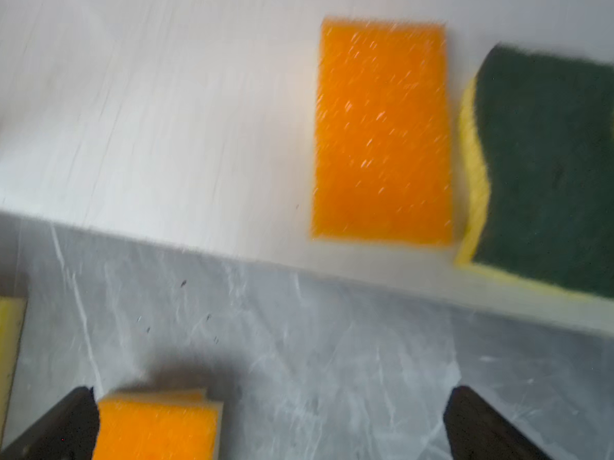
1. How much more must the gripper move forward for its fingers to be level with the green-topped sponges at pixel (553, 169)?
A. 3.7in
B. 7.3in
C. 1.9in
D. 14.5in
A
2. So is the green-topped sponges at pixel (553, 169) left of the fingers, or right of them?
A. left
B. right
B
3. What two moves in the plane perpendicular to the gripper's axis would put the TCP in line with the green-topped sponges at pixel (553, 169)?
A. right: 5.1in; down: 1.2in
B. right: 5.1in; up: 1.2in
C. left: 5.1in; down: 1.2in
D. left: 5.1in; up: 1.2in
B
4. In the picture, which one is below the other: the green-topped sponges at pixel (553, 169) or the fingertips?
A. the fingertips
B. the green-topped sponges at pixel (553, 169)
A
